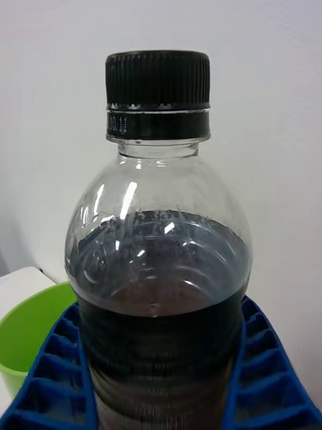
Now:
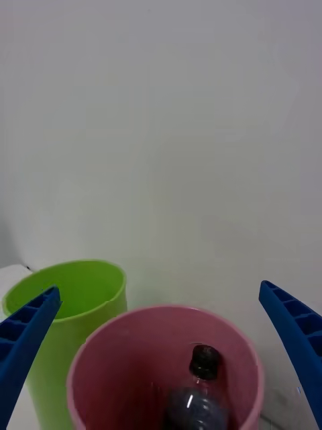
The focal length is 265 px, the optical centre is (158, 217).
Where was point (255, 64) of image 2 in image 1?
[306, 25]
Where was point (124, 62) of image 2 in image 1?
[124, 40]
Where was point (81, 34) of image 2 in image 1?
[73, 10]
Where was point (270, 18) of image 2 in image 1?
out of view
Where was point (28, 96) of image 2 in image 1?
[24, 90]
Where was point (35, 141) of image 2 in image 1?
[35, 141]
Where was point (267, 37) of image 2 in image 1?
out of view
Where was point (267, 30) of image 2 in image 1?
out of view
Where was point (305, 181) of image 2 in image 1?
out of view
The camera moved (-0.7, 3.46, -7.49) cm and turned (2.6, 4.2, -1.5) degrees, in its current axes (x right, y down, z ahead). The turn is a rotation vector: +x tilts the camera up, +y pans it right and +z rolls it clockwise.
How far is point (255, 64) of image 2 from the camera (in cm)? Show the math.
Match in image 1: (306, 25)
Lens distortion: small
With the camera's turn undone = (306, 25) rotated by (-2.6, -4.2, 1.5) degrees = (282, 53)
Disparity in x = 282 − 255 = 27 px
Pixels from centre = 282 − 158 = 124 px
Depth = (focal length × move right − pixels from centre × move ahead) / disparity = (265 × (-0.7) − 124 × (-7.49)) / 27 = (-185.5 − (-928.76)) / 27 = 743.26 / 27 = 27.5 cm
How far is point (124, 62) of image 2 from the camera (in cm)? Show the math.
Match in image 1: (124, 40)
Lens distortion: small
With the camera's turn undone = (124, 40) rotated by (-2.6, -4.2, 1.5) degrees = (110, 54)
Disparity in x = 110 − 124 = -14 px
Pixels from centre = 110 − 158 = -48 px
Depth = (focal length × move right − pixels from centre × move ahead) / disparity = (265 × (-0.7) − (-48) × (-7.49)) / (-14) = (-185.5 − 359.52) / (-14) = -545.02 / (-14) = 38.9 cm
